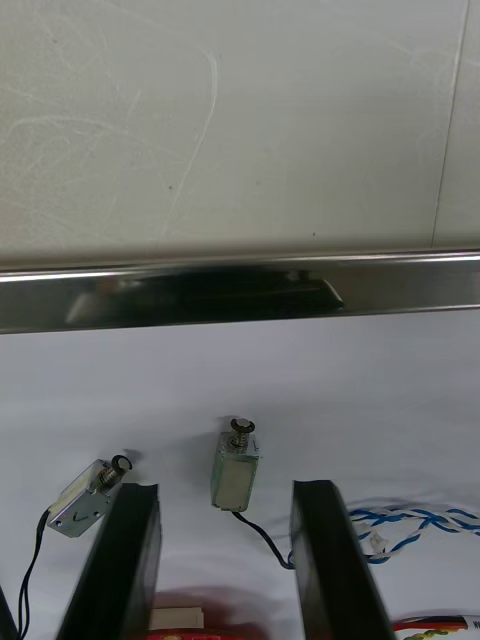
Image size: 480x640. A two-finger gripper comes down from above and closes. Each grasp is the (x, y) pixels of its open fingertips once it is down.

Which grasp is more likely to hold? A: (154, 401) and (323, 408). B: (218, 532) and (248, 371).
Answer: B

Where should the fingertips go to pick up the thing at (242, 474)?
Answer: [[177, 456], [287, 462]]

